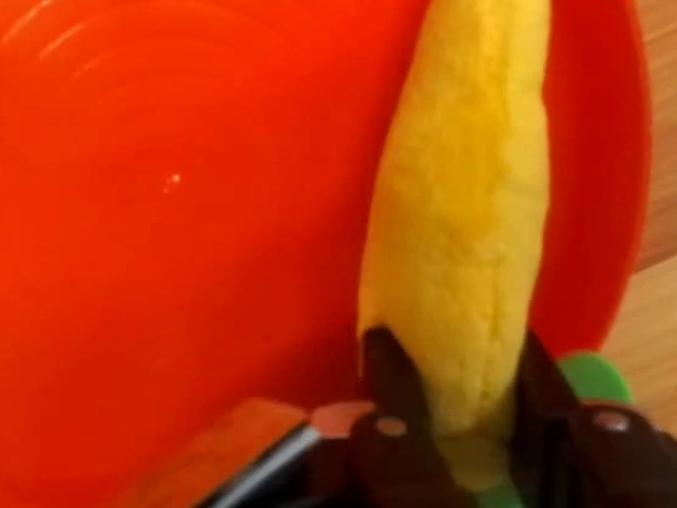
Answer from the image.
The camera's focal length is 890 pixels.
At which pixel can you see the round orange-red plate, and how far away, in centimeters? If it isn't there, say NOT_FOUND. 46,219, 18.8 centimetres
